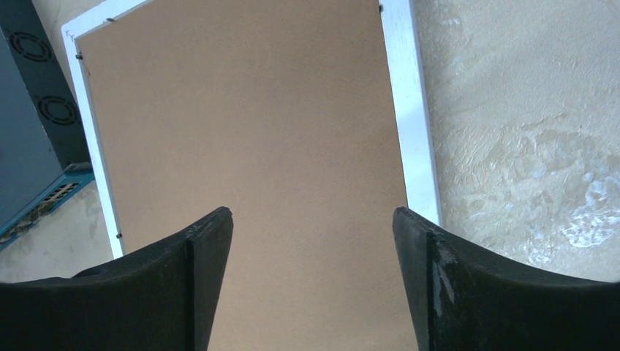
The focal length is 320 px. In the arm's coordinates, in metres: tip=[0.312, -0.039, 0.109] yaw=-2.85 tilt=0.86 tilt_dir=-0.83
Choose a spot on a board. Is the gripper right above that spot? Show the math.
Board: at (241, 110)
Spot straight below the gripper: (367, 187)
Error right in the picture ~ -0.111 m
Error up in the picture ~ 0.057 m
Picture right, in the arm's axes = (cos(yaw), sin(yaw)) = (cos(-2.85), sin(-2.85)) = (-0.958, -0.287)
Picture up, in the arm's axes = (-sin(yaw), cos(yaw)) = (0.287, -0.958)
Move = error right * picture right + error up * picture up = -0.111 * (-0.958, -0.287) + 0.057 * (0.287, -0.958) = (0.123, -0.023) m
Goal = tip + move = (0.312, -0.039) + (0.123, -0.023) = (0.435, -0.062) m
Length of the move = sqrt(0.123**2 + (-0.023)**2) = 0.125 m
Lined up (within 0.02 m)? 0.125 >= 0.02, so no
